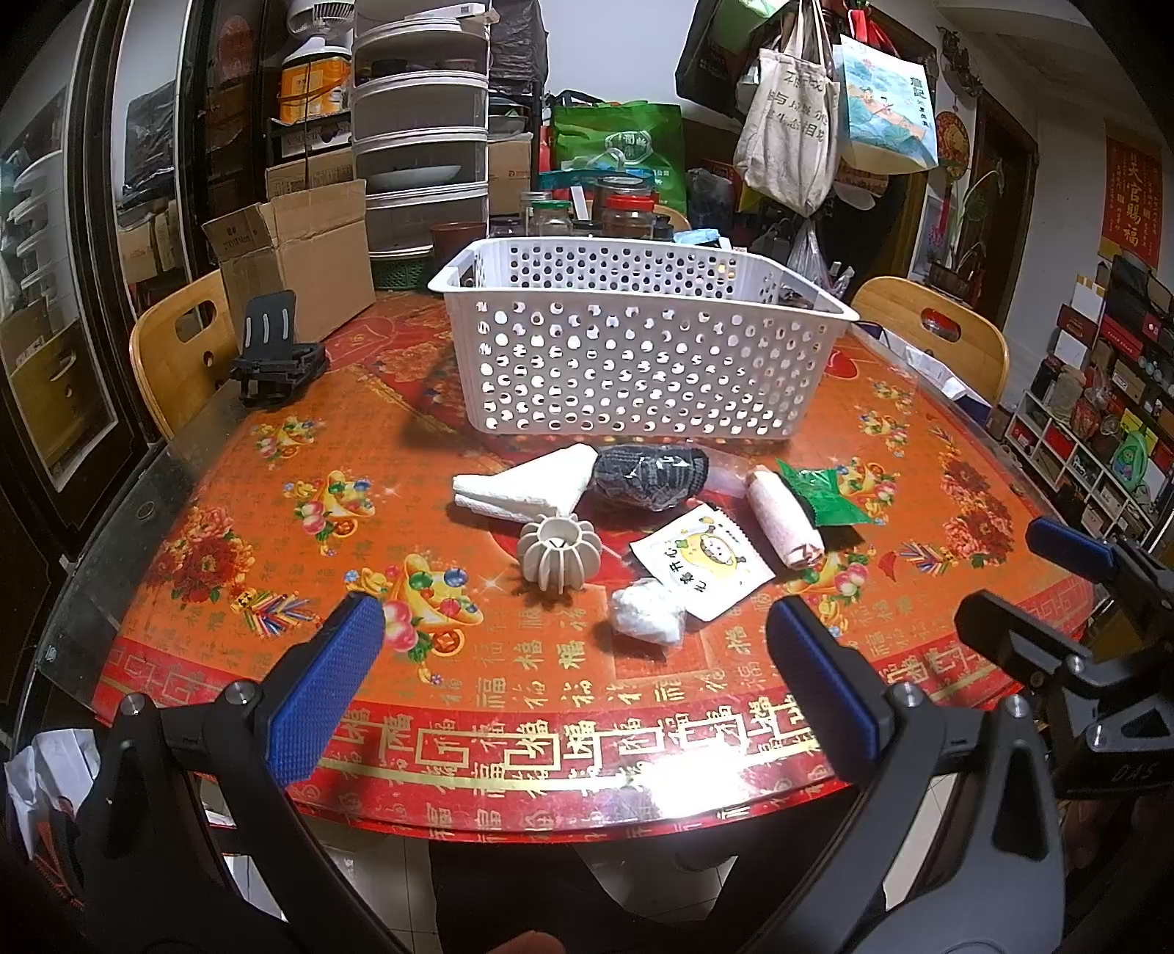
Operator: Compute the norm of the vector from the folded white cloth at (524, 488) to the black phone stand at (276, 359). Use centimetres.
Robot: 31.1 cm
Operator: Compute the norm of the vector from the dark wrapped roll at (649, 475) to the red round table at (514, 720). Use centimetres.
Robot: 15.1 cm
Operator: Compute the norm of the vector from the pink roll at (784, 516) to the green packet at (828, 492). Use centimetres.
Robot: 5.3 cm
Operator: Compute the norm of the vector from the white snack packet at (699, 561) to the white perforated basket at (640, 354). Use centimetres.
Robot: 13.2 cm
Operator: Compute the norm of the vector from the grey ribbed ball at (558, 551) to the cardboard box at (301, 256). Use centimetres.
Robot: 46.6 cm
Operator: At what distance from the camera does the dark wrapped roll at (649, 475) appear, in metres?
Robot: 0.257 m
